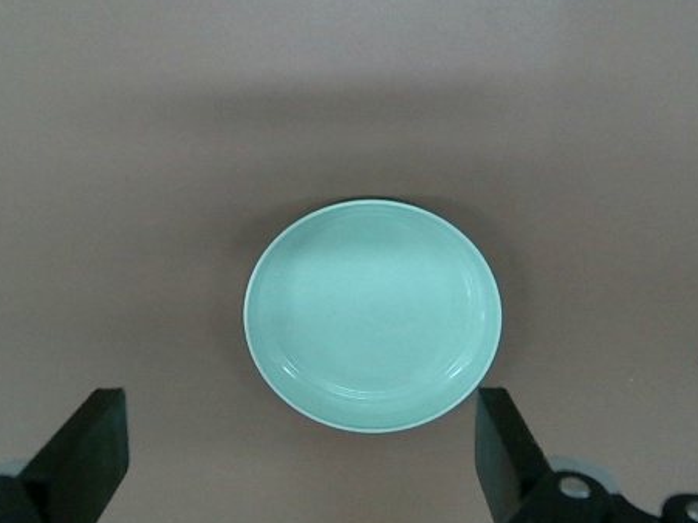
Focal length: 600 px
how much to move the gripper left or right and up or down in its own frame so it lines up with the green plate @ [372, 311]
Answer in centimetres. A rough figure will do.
The gripper should go 3 centimetres right and 7 centimetres down.
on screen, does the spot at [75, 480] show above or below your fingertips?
In the picture, the spot at [75, 480] is below the fingertips.
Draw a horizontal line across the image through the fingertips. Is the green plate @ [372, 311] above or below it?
In the image, the green plate @ [372, 311] is above the fingertips.
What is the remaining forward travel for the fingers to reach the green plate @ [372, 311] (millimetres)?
It's 308 millimetres.
